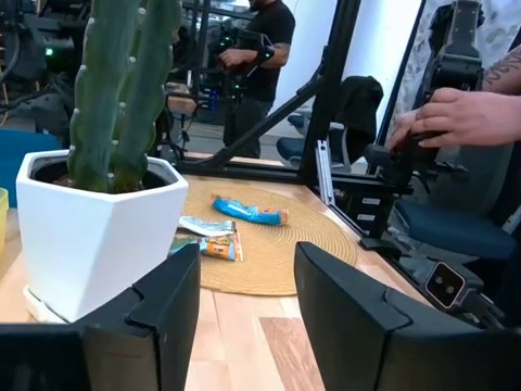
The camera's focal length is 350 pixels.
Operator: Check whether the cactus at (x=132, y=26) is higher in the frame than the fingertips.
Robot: yes
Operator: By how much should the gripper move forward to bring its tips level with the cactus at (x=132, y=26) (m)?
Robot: 0.174 meters
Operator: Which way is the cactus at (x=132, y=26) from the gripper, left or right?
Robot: left
